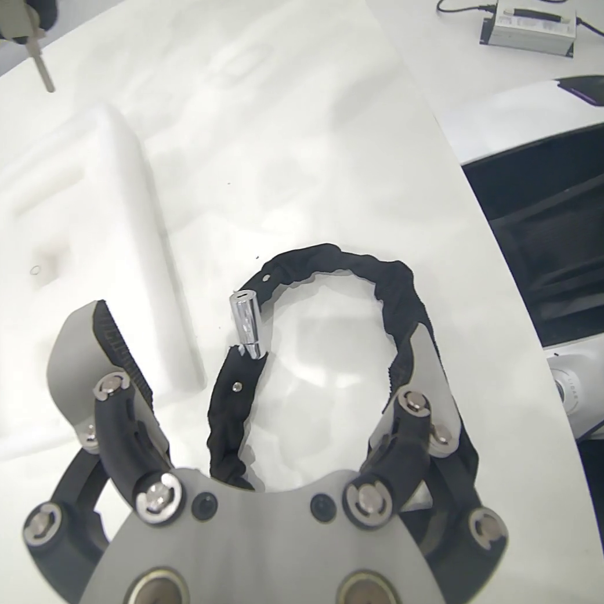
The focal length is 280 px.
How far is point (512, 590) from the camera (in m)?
0.146
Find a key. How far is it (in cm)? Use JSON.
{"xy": [41, 62], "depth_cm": 19.7}
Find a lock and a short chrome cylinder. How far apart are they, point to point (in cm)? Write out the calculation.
Lock: pixel (394, 289), depth ≈ 17.9 cm
Short chrome cylinder: pixel (247, 323), depth ≈ 19.1 cm
Difference across the image ≈ 9.9 cm
Depth difference = 19.1 - 17.9 = 1.2 cm
Distance = √(difference across the image² + depth difference²) = √(9.9² + 1.2²) = 10.0 cm
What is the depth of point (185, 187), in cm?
27.2
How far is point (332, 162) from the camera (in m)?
0.238
